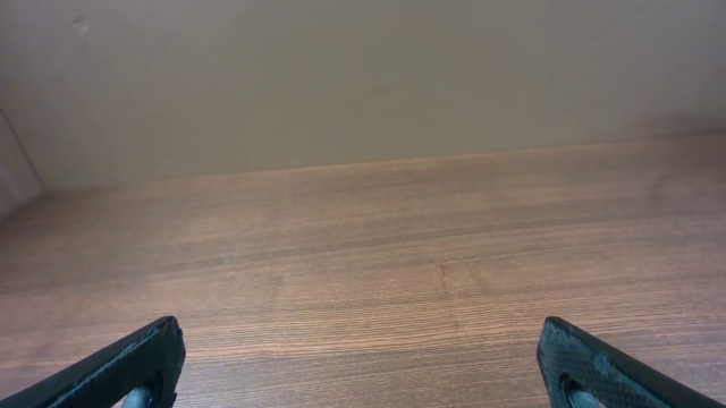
The camera is separated from the plain beige wall at [363, 68] by 0.547m.
The camera is separated from the surface at [95, 178] by 0.628m.
The camera is separated from the surface at [26, 96] by 0.555m.
The camera is separated from the surface at [167, 303] by 0.363m.
The camera is separated from the surface at [73, 128] by 0.583m.
The camera is separated from the surface at [143, 142] by 0.597m.
Measured in 3D, the distance from the plain beige wall at [363, 68] to the surface at [270, 181] is 0.227m.
The camera sees the surface at [81, 47] at a depth of 0.521m.
